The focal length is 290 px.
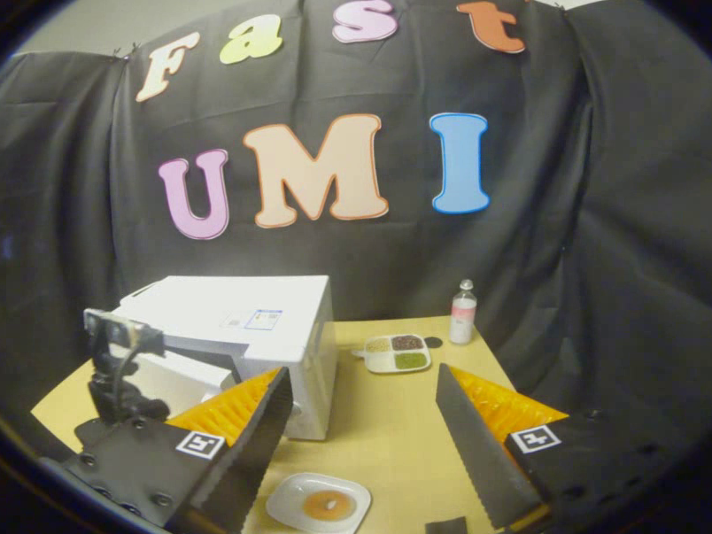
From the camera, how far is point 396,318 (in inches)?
31.07

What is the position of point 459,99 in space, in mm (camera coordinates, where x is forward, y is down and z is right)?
(557, -479, 263)

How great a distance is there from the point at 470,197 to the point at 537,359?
2.169ft

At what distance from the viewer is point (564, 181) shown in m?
0.594

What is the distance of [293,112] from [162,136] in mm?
445

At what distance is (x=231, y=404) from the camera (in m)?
0.105

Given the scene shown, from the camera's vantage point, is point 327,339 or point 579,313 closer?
point 327,339

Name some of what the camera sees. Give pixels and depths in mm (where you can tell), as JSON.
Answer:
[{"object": "food", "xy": [329, 504]}, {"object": "white plate", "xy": [290, 507]}, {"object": "small bottle", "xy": [464, 310], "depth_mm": 606}]

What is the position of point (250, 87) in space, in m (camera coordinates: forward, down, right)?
(0.581, -0.557, -0.296)

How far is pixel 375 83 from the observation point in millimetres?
561

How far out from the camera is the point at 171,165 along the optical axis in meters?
0.660

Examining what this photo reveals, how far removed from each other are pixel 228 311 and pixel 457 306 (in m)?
0.484

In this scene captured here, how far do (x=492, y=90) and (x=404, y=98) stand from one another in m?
0.253

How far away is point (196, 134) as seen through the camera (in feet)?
2.073

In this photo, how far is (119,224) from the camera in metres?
0.733

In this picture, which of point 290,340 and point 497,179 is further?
point 497,179

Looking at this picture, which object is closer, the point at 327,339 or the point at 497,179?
the point at 327,339

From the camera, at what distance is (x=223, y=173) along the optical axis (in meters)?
0.674
